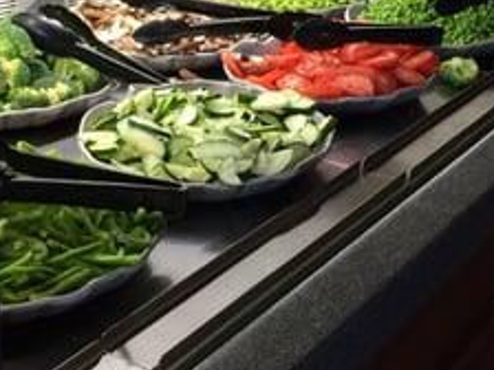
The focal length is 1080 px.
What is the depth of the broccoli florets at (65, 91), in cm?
177.8
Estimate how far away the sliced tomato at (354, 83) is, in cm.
189.7
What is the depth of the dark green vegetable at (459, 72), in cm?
214.5
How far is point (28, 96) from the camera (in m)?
1.736
